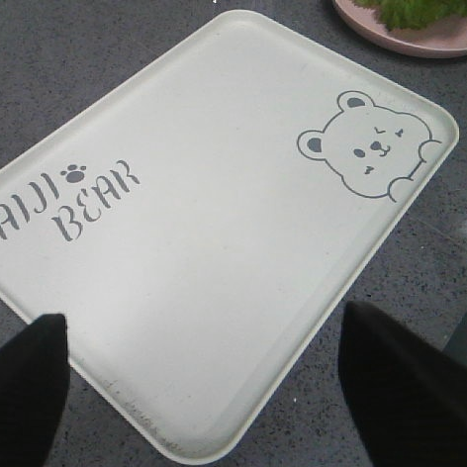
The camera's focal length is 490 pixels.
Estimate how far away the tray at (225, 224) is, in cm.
40.8
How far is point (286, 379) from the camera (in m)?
0.322
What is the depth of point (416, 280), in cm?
36.6
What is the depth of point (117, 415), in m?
0.307
